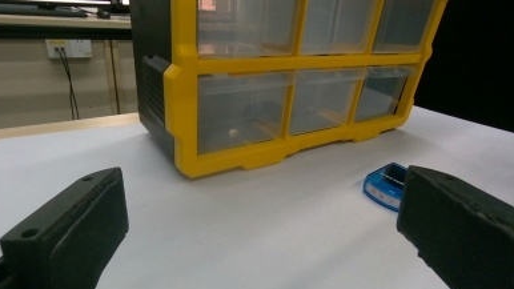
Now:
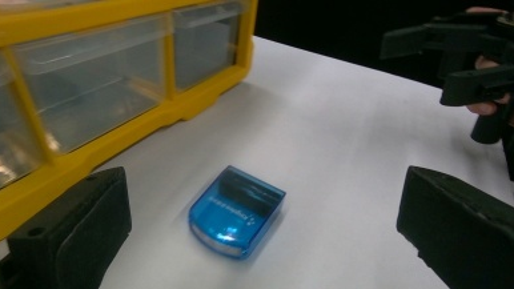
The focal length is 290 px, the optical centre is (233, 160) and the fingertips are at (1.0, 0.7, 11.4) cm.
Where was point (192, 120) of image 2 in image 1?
[358, 143]
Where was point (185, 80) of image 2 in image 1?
[359, 115]
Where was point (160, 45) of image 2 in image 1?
[353, 86]
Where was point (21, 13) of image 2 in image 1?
[307, 56]
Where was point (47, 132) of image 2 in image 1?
[288, 119]
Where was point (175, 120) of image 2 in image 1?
[348, 138]
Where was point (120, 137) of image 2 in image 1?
[317, 137]
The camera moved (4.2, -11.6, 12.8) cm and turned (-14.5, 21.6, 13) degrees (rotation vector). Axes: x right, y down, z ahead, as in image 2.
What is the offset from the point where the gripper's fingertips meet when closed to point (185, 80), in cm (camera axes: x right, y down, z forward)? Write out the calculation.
In image 1: (359, 115)
Lens distortion: small
Without the rotation = (359, 115) rotated by (14.5, -21.6, -13) degrees = (227, 26)
Parallax in y = 26 - 80 = -54 px
Pixels from centre = 26 - 160 = -134 px
Depth = (focal length * move down - pixels from centre * move ahead) / parallax = (290 * (-11.6) - (-134) * 12.8) / (-54) = (-3364 - (-1715.2)) / (-54) = -1648.8 / (-54) = 30.5 cm
Right of the camera = (x - centre x) * depth / focal length = (185 - 233) * 30.5 / 290 = -5.0 cm
Down from the camera = (y - centre y) * depth / focal length = (80 - 160) * 30.5 / 290 = -8.4 cm
Offset = (right, down, depth) - fingertips = (-5.0, -8.4, 30.5) - (1.0, 0.7, 11.4) = (-6.0, -9.1, 19.1) cm
Between the fingers? no
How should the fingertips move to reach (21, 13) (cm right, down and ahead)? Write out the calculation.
In image 1: (307, 56)
Lens distortion: small
Without the rotation = (307, 56) rotated by (14.5, -21.6, -13) degrees = (161, -39)
Parallax in x = 161 - 21 = 140 px
Pixels from centre = 161 - 233 = -72 px
Depth = (focal length * move right - pixels from centre * move ahead) / parallax = (290 * 4.2 - (-72) * 12.8) / 140 = (1218 - (-921.6)) / 140 = 2139.6 / 140 = 15.3 cm
Right of the camera = (x - centre x) * depth / focal length = (21 - 233) * 15.3 / 290 = -11.2 cm
Down from the camera = (y - centre y) * depth / focal length = (13 - 160) * 15.3 / 290 = -7.8 cm
Offset = (right, down, depth) - fingertips = (-11.2, -7.8, 15.3) - (1.0, 0.7, 11.4) = (-12.2, -8.5, 3.9) cm
Between the fingers? no
